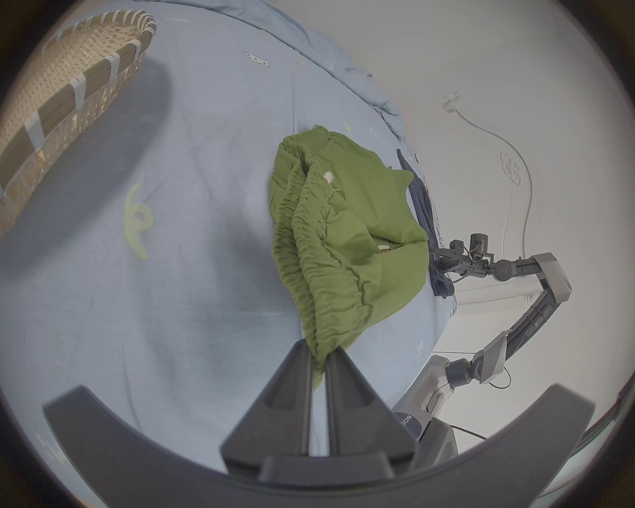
<question>depth check: the spot at pixel (251, 303) vs the spot at pixel (166, 320), which is farther</question>
<answer>The spot at pixel (251, 303) lies farther out.</answer>
<question>The spot at pixel (341, 181) or the spot at pixel (194, 247), which one's closer?</question>
<answer>The nearer one is the spot at pixel (194, 247).</answer>
<question>Depth to the spot at pixel (424, 220), please. Use cm.</question>
<answer>Around 62.4 centimeters.</answer>
<question>Report the depth value at the spot at pixel (372, 186). Use cm.</question>
<answer>Around 23.7 centimeters.</answer>
<question>What's the depth to the spot at pixel (164, 210) (cm)?</question>
<answer>Its depth is about 9.5 centimeters.</answer>
